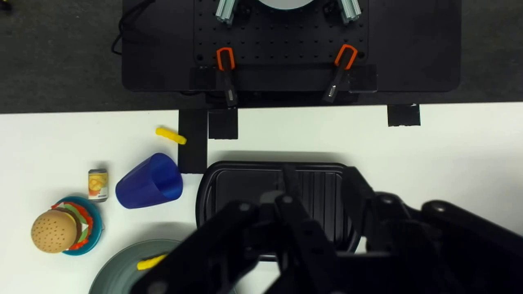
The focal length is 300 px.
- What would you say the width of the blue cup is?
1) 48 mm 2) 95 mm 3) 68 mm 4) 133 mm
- 3
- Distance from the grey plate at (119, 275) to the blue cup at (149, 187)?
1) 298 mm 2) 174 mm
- 2
